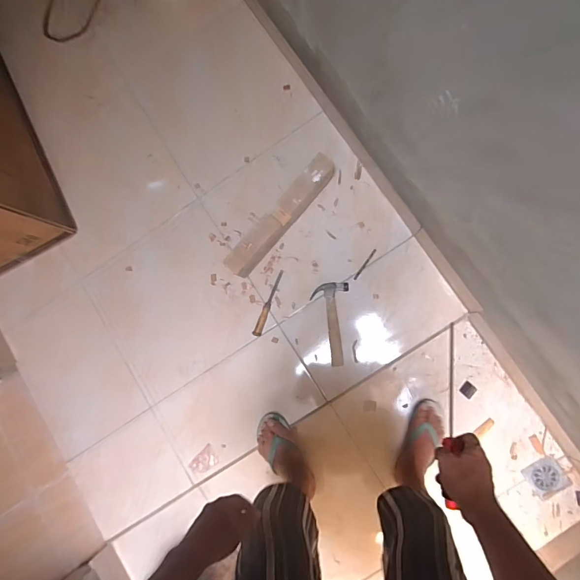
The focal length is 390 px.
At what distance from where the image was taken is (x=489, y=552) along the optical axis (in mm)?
466

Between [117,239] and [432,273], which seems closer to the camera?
[432,273]

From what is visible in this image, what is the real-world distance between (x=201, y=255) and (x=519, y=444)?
3.696 feet

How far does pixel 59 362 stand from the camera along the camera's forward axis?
1.297m

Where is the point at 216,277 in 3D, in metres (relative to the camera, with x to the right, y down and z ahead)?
(-0.237, -0.040, 1.247)

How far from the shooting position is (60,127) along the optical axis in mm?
1372

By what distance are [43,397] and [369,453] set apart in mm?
1108

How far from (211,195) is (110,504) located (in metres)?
1.059

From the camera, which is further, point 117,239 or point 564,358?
point 117,239

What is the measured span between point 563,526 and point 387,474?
501 mm

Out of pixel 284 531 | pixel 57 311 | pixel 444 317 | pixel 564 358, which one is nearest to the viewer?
pixel 284 531

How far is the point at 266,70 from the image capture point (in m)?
1.277

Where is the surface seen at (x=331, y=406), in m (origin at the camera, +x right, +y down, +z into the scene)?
(0.126, 0.359, 1.188)

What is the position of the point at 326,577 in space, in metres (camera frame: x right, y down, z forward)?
(0.108, 0.858, 1.156)

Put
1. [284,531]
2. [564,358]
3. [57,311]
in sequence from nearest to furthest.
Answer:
[284,531], [564,358], [57,311]

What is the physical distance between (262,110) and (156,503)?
131.7 centimetres

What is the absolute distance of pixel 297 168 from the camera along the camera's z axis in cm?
124.8

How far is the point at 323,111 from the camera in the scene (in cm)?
121.6

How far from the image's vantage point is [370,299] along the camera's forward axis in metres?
1.193

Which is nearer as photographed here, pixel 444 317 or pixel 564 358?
pixel 564 358

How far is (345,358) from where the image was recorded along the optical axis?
1172mm

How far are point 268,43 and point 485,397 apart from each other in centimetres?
131.9

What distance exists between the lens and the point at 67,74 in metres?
1.385
